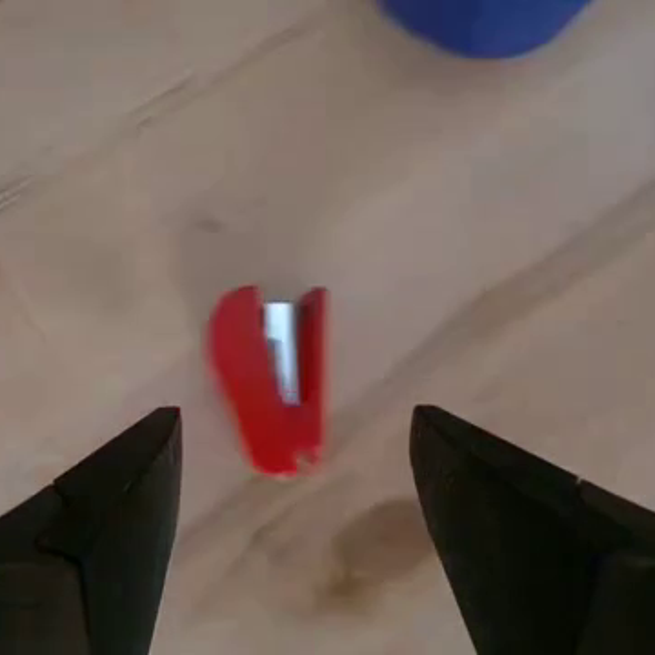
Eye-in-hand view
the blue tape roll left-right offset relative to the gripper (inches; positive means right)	2
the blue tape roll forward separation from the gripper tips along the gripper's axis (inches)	2
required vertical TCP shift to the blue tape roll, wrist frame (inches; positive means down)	-3
